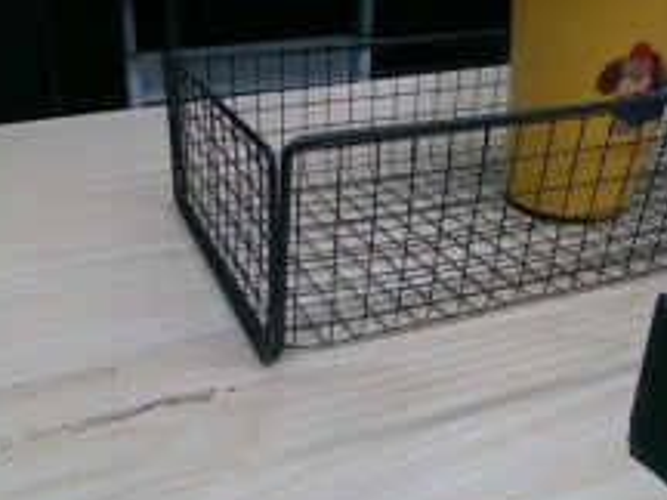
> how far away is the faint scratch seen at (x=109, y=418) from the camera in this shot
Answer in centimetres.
20.6 centimeters.
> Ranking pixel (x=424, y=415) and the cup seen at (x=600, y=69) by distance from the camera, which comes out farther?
The cup seen at (x=600, y=69).
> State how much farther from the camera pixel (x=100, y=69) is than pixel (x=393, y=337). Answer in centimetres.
128.8 centimeters.
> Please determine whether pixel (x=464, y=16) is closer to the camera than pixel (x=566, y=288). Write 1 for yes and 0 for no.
0
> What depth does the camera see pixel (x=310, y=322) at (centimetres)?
25.5 centimeters.
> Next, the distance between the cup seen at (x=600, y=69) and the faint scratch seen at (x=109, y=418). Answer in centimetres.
24.2 centimeters.
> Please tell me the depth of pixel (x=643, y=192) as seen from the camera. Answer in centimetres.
37.4 centimeters.
